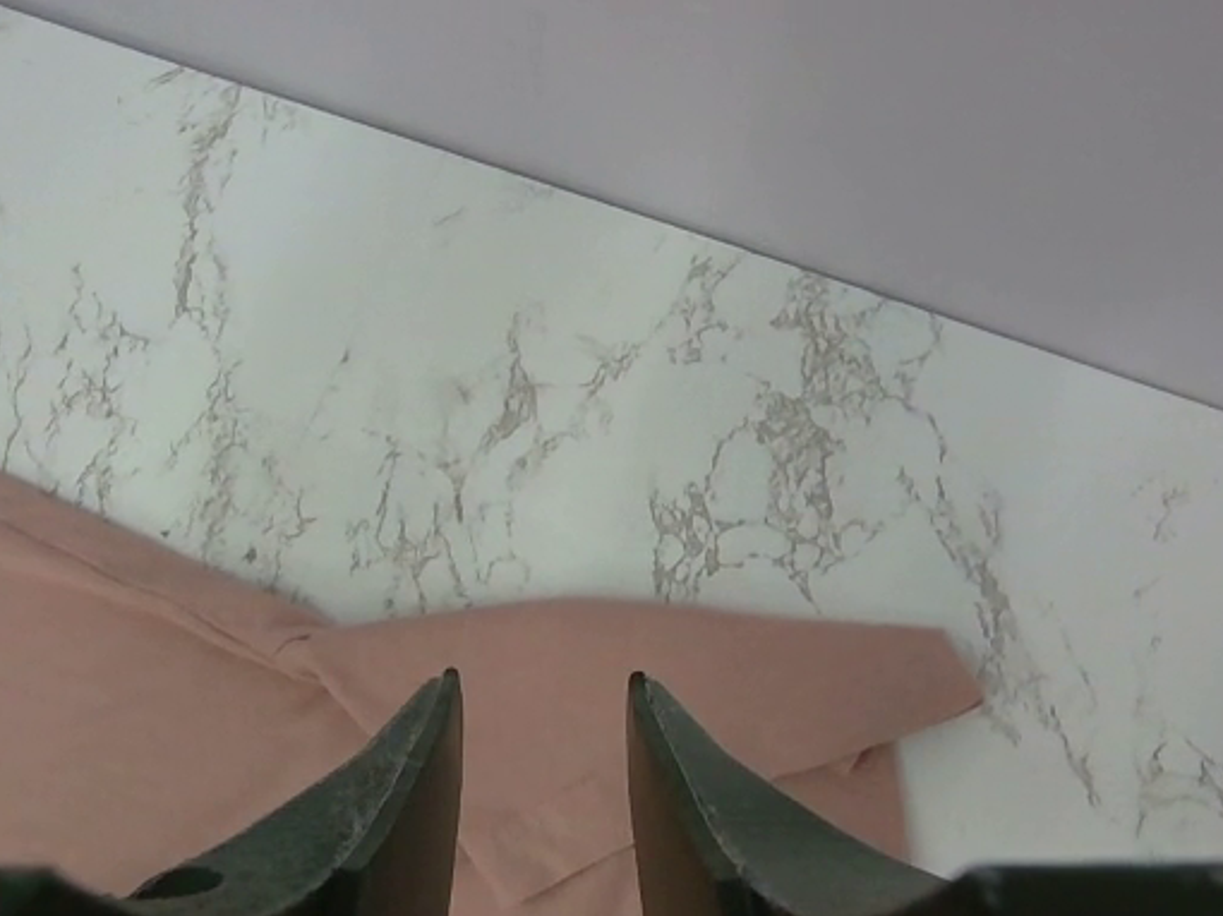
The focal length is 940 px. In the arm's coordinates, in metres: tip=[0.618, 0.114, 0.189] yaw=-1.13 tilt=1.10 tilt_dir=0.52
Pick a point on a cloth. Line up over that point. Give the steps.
Cloth: pixel (27, 684)
Spot straight below the gripper: (622, 751)
Offset right in the image: about -0.226 m
Offset up in the image: about 0.028 m
Image right, in the arm's axes = (cos(yaw), sin(yaw)) = (cos(-1.13), sin(-1.13)) = (0.427, -0.904)
Image up, in the arm's axes = (-sin(yaw), cos(yaw)) = (0.904, 0.427)
Move = offset right * image right + offset up * image up = -0.226 * (0.427, -0.904) + 0.028 * (0.904, 0.427) = (-0.071, 0.216) m
Target = tip + move = (0.618, 0.114) + (-0.071, 0.216) = (0.547, 0.330) m
Length of the move = sqrt((-0.071)^2 + 0.216^2) = 0.227 m
Lined up already (within 0.02 m)? 0.227 >= 0.02, so no
